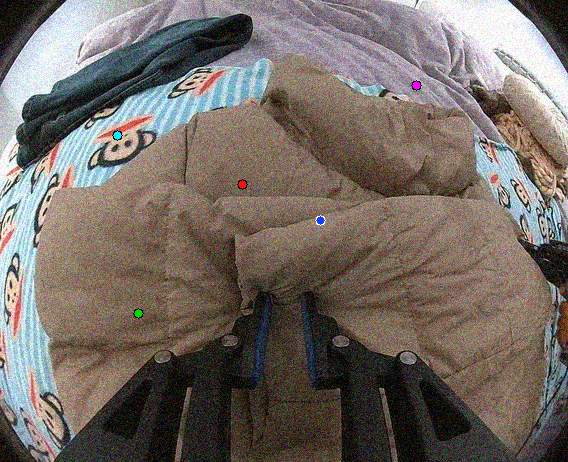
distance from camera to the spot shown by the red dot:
11.4 cm
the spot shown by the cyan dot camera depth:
15.9 cm
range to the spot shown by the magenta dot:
32.6 cm
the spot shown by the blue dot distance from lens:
10.5 cm
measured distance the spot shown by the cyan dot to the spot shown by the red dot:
17.8 cm
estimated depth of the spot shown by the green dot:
9.2 cm
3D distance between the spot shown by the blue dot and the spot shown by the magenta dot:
48.6 cm
